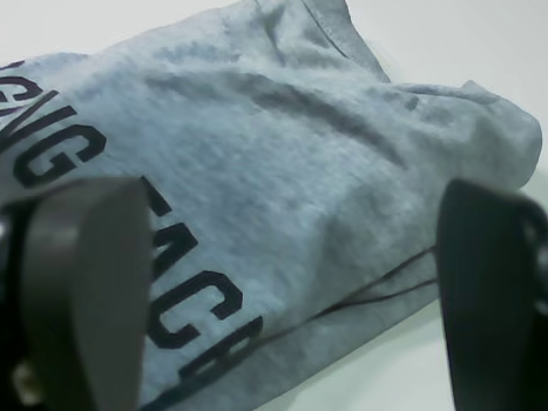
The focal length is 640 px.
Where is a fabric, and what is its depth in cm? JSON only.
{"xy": [296, 156], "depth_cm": 22.7}
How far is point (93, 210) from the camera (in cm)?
8.8
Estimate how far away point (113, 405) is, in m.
0.094
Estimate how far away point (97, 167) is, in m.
0.214
